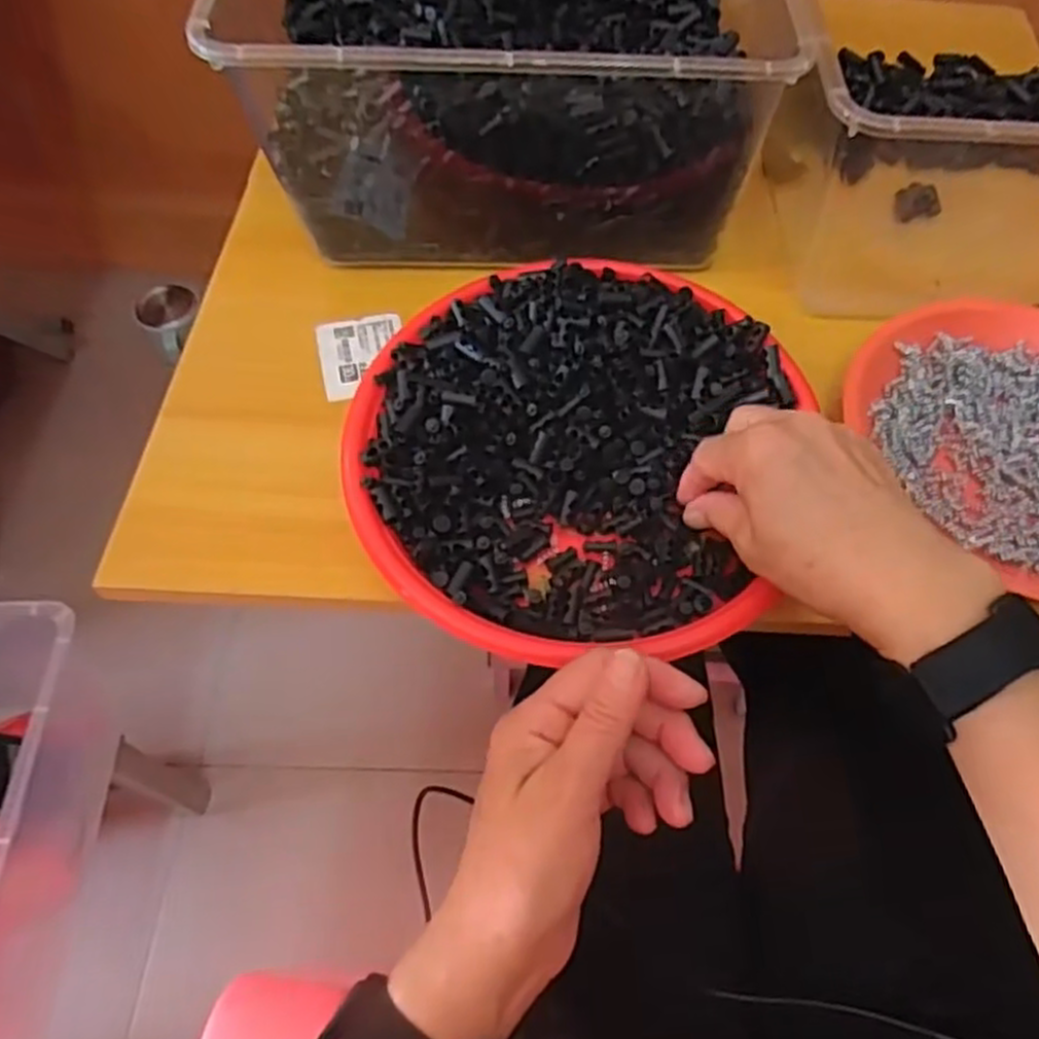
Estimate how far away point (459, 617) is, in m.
0.40
